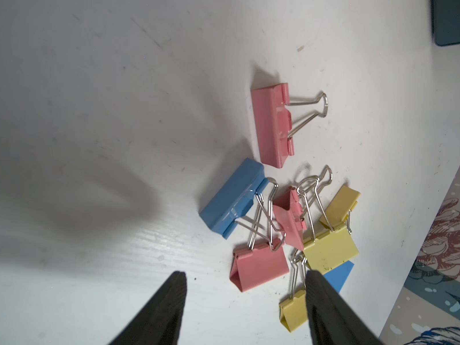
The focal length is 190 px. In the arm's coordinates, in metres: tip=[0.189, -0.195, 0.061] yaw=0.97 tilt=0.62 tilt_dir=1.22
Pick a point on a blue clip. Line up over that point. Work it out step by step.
Blue clip: pixel (234, 199)
Going straight down, the gripper lands at: (204, 224)
Error right in the image ≈ 0.016 m
Error up in the image ≈ 0.021 m
Image right, in the arm's axes = (cos(yaw), sin(yaw)) = (cos(0.97), sin(0.97)) = (0.565, 0.825)
Image up, in the arm's axes = (-sin(yaw), cos(yaw)) = (-0.825, 0.565)
Move = error right * image right + error up * image up = 0.016 * (0.565, 0.825) + 0.021 * (-0.825, 0.565) = (-0.008, 0.025) m
Target = tip + move = (0.189, -0.195) + (-0.008, 0.025) = (0.181, -0.170) m
Length of the move = sqrt((-0.008)^2 + 0.025^2) = 0.026 m
Lined up already (within 0.02 m)? 0.026 >= 0.02, so no
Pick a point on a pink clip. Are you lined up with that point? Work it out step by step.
Pink clip: pixel (259, 268)
Going straight down, the gripper lands at: (204, 224)
Error right in the image ≈ 0.039 m
Error up in the image ≈ -0.047 m
Image right, in the arm's axes = (cos(yaw), sin(yaw)) = (cos(0.97), sin(0.97)) = (0.565, 0.825)
Image up, in the arm's axes = (-sin(yaw), cos(yaw)) = (-0.825, 0.565)
Move = error right * image right + error up * image up = 0.039 * (0.565, 0.825) + (-0.047) * (-0.825, 0.565) = (0.061, 0.006) m
Target = tip + move = (0.189, -0.195) + (0.061, 0.006) = (0.250, -0.189) m
Length of the move = sqrt(0.061^2 + 0.006^2) = 0.061 m
Lined up (within 0.02 m)? 0.061 >= 0.02, so no
